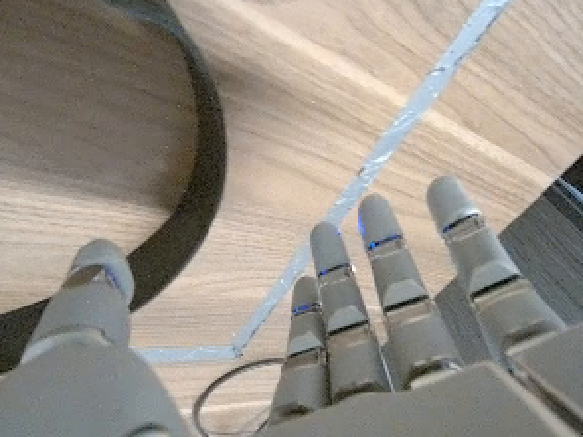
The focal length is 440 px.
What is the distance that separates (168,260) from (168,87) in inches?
3.50

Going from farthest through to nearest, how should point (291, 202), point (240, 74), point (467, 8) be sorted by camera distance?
1. point (291, 202)
2. point (467, 8)
3. point (240, 74)

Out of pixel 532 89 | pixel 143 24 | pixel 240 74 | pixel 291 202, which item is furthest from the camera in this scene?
pixel 532 89

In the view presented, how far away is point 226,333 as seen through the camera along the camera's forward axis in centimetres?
38.9

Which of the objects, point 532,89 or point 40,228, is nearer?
point 40,228

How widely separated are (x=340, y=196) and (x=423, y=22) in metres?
0.11

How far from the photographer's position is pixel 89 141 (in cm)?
21.7

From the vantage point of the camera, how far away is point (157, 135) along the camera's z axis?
0.23 metres

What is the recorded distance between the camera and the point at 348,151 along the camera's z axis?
0.31 metres

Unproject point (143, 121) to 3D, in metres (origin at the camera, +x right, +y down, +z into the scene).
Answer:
(-0.075, -0.043, 0.224)

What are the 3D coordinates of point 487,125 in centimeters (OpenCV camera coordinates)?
(14.6, -6.1, 35.4)

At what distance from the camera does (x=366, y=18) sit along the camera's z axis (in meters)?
0.25

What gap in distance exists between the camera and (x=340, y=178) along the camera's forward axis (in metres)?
0.32

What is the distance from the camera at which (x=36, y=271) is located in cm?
24.9

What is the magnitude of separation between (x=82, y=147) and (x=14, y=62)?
4.5 cm

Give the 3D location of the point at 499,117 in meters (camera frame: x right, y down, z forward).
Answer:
(0.154, -0.066, 0.355)

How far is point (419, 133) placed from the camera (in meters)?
0.33

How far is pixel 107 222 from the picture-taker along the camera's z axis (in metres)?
0.25

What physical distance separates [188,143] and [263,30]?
65mm

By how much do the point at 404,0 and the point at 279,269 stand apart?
0.628ft

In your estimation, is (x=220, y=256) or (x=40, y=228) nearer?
(x=40, y=228)

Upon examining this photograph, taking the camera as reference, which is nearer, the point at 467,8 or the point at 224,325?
the point at 467,8

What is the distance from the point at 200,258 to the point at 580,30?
0.966 ft
